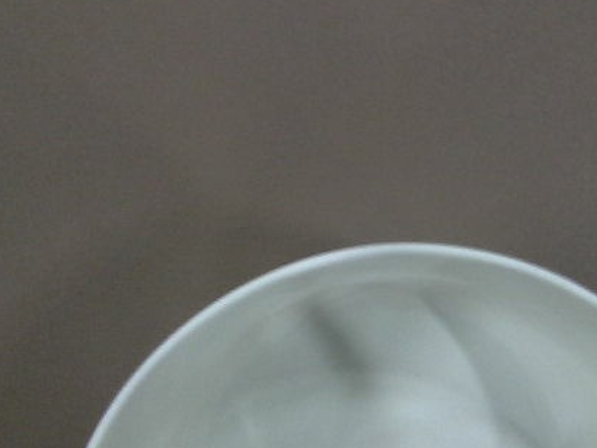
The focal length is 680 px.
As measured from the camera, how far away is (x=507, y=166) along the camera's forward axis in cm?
15.4

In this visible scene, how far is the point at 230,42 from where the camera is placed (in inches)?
6.09

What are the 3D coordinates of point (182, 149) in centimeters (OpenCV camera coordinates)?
(-2.6, -1.7, 15.6)

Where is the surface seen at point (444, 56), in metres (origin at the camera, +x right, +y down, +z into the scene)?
(0.033, -0.038, 0.154)

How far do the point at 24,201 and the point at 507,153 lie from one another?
0.11 m

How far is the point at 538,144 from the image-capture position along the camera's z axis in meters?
0.15

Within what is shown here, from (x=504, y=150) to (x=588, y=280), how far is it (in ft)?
0.12

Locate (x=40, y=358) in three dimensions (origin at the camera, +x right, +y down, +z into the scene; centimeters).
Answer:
(-5.9, 3.1, 15.8)

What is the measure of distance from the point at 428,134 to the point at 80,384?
99mm

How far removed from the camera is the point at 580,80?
15.3 cm

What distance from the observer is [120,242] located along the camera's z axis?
157mm

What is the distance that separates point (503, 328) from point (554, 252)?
0.02 m

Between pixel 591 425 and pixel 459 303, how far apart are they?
3.8 cm

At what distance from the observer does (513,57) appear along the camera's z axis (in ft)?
0.50

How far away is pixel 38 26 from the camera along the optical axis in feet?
0.51

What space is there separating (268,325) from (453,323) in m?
0.04

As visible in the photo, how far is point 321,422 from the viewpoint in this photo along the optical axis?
153 mm

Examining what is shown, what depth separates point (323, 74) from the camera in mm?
154
